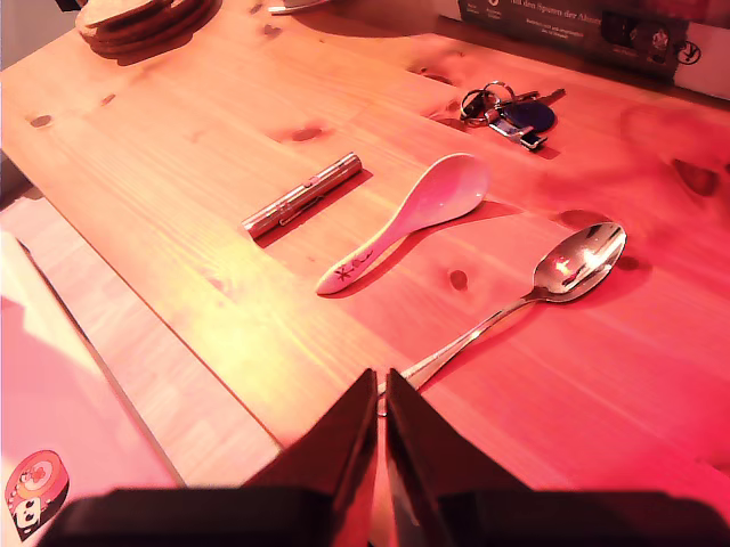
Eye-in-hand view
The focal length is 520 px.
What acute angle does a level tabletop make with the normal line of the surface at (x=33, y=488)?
88 degrees.
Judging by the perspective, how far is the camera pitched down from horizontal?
51 degrees.
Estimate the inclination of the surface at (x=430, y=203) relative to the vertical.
29 degrees.
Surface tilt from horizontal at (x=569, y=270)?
18 degrees.
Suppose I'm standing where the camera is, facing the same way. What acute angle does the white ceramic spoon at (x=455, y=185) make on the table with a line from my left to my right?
30 degrees.
